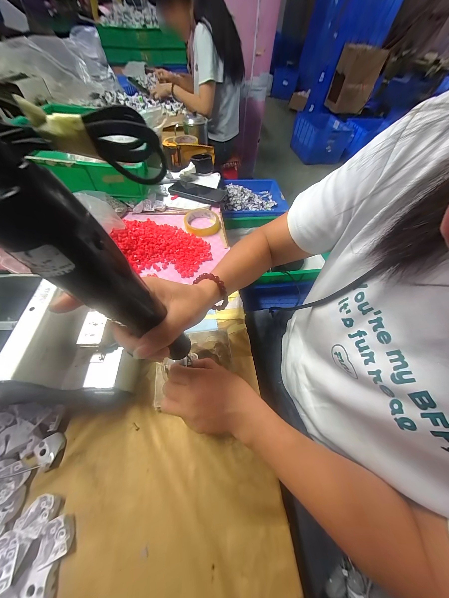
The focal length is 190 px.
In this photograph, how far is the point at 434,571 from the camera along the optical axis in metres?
0.153

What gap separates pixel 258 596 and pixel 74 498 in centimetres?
22.5

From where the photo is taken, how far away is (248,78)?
59.84 inches

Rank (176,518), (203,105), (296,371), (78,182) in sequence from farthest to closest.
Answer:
(203,105) → (78,182) → (296,371) → (176,518)

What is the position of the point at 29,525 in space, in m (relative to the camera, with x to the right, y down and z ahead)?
(-0.213, 0.248, 0.207)

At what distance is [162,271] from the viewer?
41.9 cm

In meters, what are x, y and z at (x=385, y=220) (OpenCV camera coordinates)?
(0.147, -0.072, 0.174)

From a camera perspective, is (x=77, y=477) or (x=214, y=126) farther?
(x=214, y=126)

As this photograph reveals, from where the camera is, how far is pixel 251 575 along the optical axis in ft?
0.661

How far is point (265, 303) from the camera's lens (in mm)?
849

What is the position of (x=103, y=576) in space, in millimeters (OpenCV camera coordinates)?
(-126, 287, 197)

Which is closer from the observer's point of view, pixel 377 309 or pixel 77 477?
pixel 377 309

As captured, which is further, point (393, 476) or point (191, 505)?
point (191, 505)

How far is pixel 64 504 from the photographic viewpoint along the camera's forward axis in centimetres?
22.3

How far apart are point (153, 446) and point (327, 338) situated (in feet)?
0.890

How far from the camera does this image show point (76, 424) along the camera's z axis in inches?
10.46

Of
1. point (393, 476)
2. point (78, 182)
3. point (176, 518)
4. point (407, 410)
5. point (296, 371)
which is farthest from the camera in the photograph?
point (78, 182)

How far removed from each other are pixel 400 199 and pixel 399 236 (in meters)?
0.032

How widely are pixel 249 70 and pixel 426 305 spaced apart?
2.202 m

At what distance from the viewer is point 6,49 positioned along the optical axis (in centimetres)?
109.4

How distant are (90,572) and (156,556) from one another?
68 millimetres

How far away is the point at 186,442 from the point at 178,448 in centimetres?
1.2

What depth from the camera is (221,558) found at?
20.5cm
